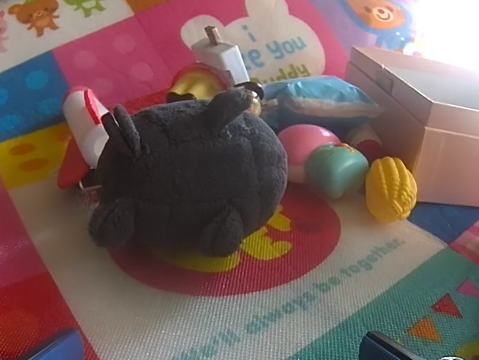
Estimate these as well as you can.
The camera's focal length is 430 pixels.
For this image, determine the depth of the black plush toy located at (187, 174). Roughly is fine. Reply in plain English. From where the picture was taken, the black plush toy located at (187, 174) is about 18cm away.
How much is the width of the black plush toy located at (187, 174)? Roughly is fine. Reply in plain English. The black plush toy located at (187, 174) is roughly 8cm across.
